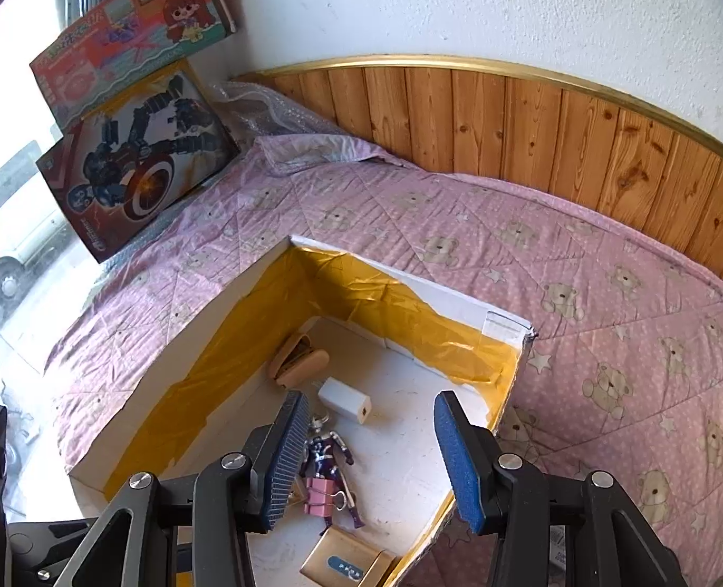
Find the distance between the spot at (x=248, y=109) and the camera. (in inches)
approximately 26.3 in
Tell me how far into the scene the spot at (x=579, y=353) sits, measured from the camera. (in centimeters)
approximately 29.1 cm
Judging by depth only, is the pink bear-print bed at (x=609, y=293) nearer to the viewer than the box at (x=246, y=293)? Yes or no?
no
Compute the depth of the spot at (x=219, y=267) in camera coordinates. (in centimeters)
approximately 48.6 cm
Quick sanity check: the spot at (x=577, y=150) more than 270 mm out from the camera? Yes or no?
yes
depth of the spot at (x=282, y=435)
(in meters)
approximately 0.088 m
